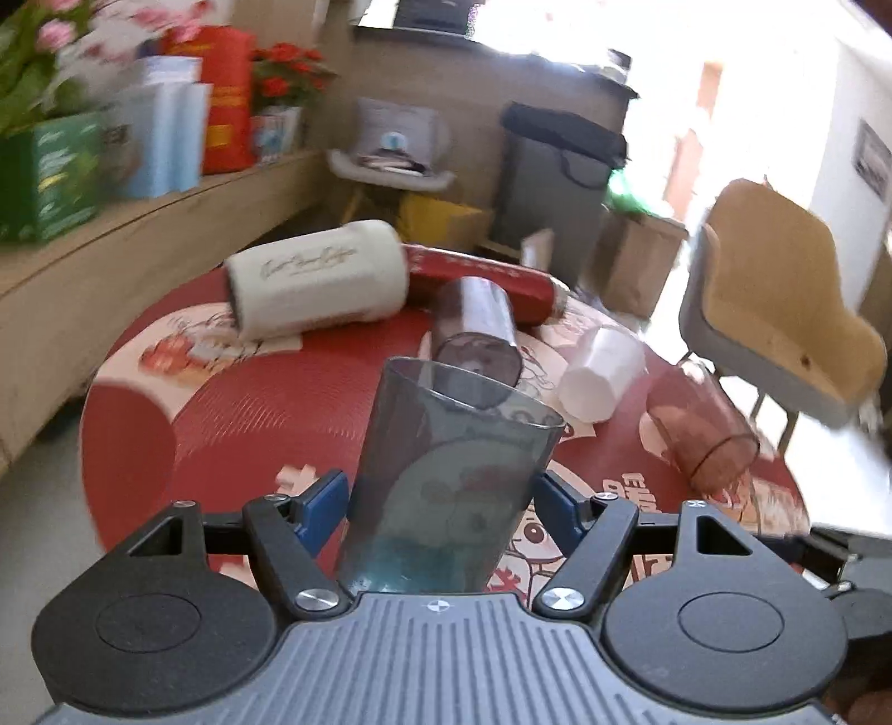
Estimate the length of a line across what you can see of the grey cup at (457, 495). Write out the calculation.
Real size ≈ 5.5 cm
Opposite edges: (358, 468), (523, 513)
Size in the image = √((523 − 358)² + (513 − 468)²) = 171 px
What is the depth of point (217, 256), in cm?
92.5
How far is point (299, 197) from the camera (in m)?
1.41
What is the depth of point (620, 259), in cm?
172.3
